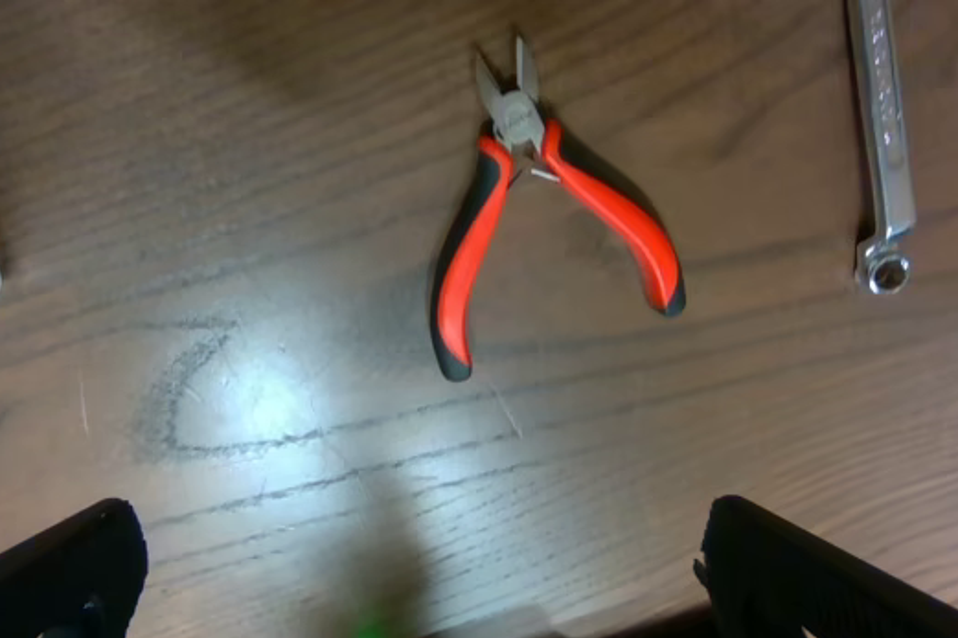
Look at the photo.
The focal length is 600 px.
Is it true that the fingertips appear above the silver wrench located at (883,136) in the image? no
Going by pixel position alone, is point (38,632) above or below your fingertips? below
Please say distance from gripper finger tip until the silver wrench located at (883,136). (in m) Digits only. 0.204
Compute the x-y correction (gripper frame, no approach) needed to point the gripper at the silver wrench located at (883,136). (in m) right 0.151 / up 0.048
